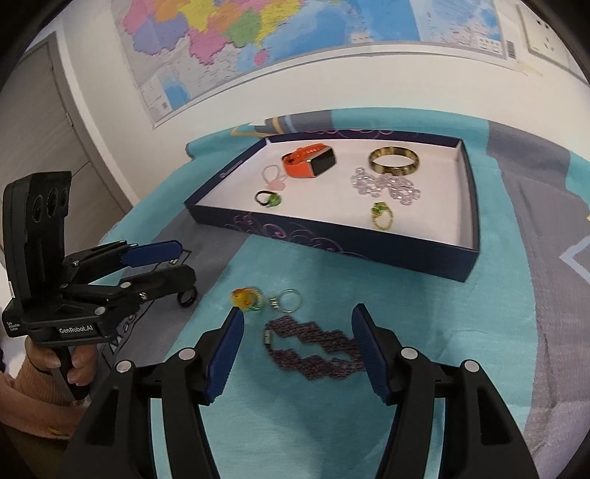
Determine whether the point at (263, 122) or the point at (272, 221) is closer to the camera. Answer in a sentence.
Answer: That's the point at (272, 221).
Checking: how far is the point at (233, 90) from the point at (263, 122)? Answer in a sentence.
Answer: I'd say 11.0 cm.
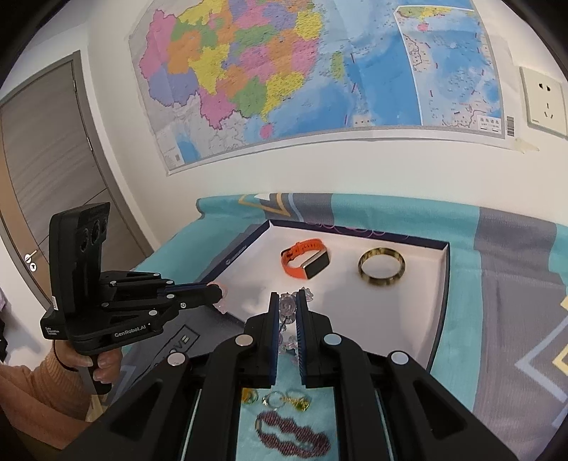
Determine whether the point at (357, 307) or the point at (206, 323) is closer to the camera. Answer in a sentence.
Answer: That's the point at (357, 307).
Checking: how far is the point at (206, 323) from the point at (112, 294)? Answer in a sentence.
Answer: I'd say 14.7 cm.
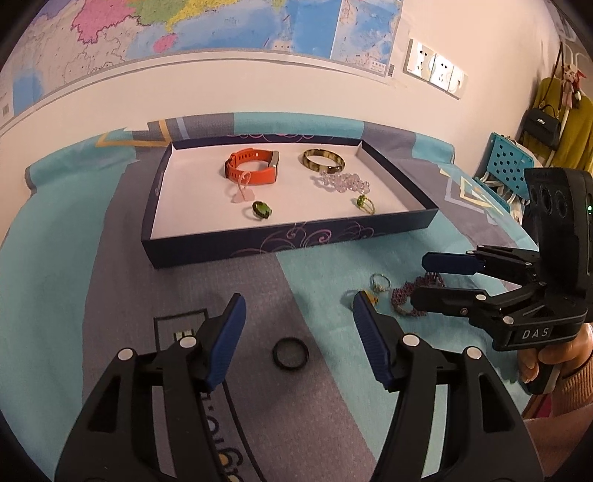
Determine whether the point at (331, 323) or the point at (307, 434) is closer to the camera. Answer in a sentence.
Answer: That's the point at (307, 434).
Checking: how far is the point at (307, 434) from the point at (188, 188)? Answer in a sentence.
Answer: I'd say 24.7 cm.
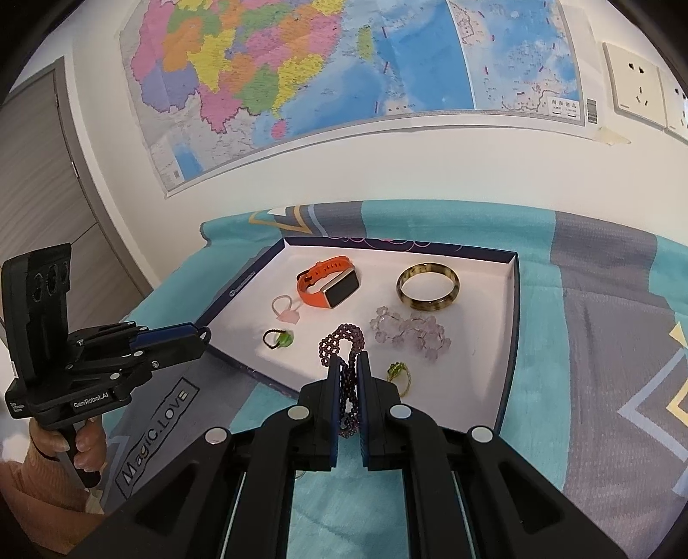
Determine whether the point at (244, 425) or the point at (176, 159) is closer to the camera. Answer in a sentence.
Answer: That's the point at (244, 425).
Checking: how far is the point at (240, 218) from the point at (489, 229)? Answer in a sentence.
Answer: I'd say 44.0 cm.
